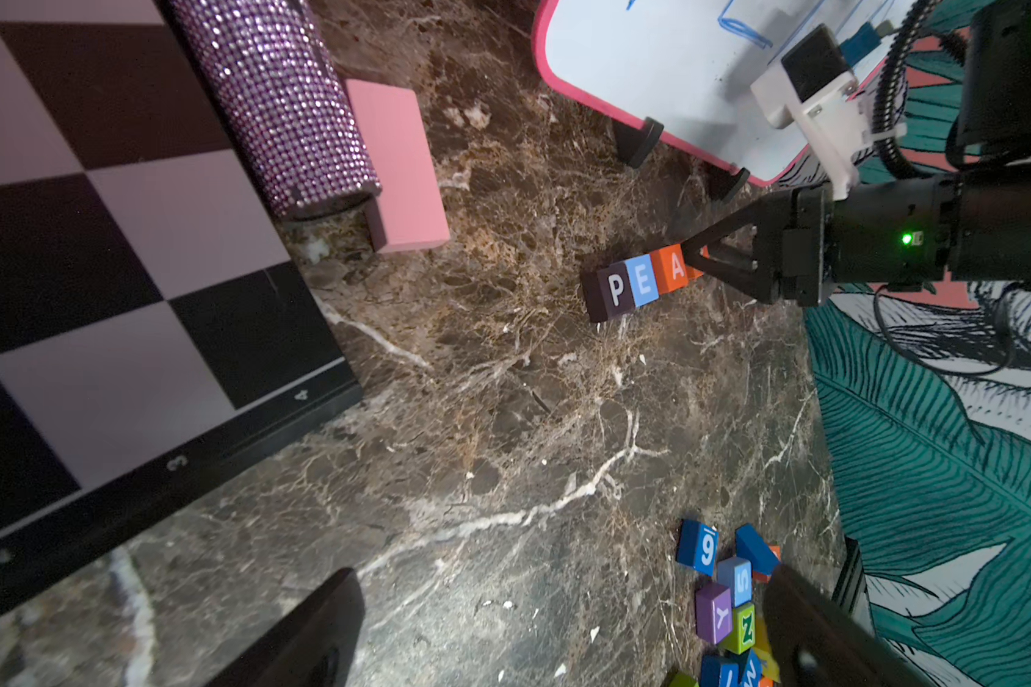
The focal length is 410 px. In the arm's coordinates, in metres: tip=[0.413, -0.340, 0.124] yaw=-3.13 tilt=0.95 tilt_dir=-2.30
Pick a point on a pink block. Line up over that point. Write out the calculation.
Pink block: at (401, 166)
Where the gripper would land: (390, 521)
Gap right in the image: about -0.013 m (measured parallel to the ground, though from here the point appears right of the landing spot)
Gap up in the image: about 0.134 m
Image right, in the arm's axes = (cos(yaw), sin(yaw)) = (cos(-3.13), sin(-3.13)) = (-1.000, -0.012)
Image up, in the arm's axes = (-sin(yaw), cos(yaw)) = (0.012, -1.000)
Move = gap right * image right + gap up * image up = -0.013 * (-1.000, -0.012) + 0.134 * (0.012, -1.000) = (0.015, -0.134) m
Target = tip + move = (0.413, -0.340) + (0.015, -0.134) = (0.428, -0.474) m
Length of the move = sqrt(0.015^2 + (-0.134)^2) = 0.135 m
Lined up already (within 0.02 m)? 0.135 >= 0.02, so no
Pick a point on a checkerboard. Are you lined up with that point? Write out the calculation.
Checkerboard: at (111, 254)
Where the gripper would land: (390, 521)
Gap right in the image: about -0.085 m
Gap up in the image: about 0.074 m
Image right, in the arm's axes = (cos(yaw), sin(yaw)) = (cos(-3.13), sin(-3.13)) = (-1.000, -0.012)
Image up, in the arm's axes = (-sin(yaw), cos(yaw)) = (0.012, -1.000)
Move = gap right * image right + gap up * image up = -0.085 * (-1.000, -0.012) + 0.074 * (0.012, -1.000) = (0.086, -0.073) m
Target = tip + move = (0.413, -0.340) + (0.086, -0.073) = (0.499, -0.413) m
Length of the move = sqrt(0.086^2 + (-0.073)^2) = 0.113 m
Lined up (within 0.02 m)? 0.113 >= 0.02, so no
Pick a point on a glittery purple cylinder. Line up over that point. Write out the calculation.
Glittery purple cylinder: at (284, 109)
Where the gripper would land: (390, 521)
Gap right in the image: about -0.056 m
Gap up in the image: about 0.124 m
Image right, in the arm's axes = (cos(yaw), sin(yaw)) = (cos(-3.13), sin(-3.13)) = (-1.000, -0.012)
Image up, in the arm's axes = (-sin(yaw), cos(yaw)) = (0.012, -1.000)
Move = gap right * image right + gap up * image up = -0.056 * (-1.000, -0.012) + 0.124 * (0.012, -1.000) = (0.057, -0.123) m
Target = tip + move = (0.413, -0.340) + (0.057, -0.123) = (0.470, -0.463) m
Length of the move = sqrt(0.057^2 + (-0.123)^2) = 0.136 m
Lined up already (within 0.02 m)? 0.136 >= 0.02, so no
